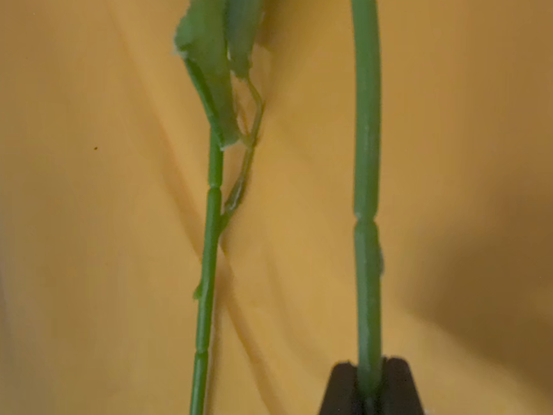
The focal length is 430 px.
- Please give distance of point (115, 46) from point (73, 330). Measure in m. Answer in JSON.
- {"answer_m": 0.131}
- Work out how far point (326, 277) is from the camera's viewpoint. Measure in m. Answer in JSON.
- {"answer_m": 0.135}
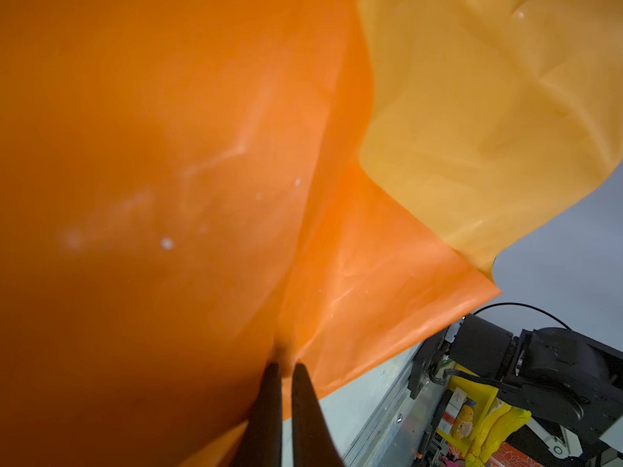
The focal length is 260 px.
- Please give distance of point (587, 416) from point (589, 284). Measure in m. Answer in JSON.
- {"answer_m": 0.372}
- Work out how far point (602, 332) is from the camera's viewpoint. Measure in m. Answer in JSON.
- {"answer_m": 0.533}
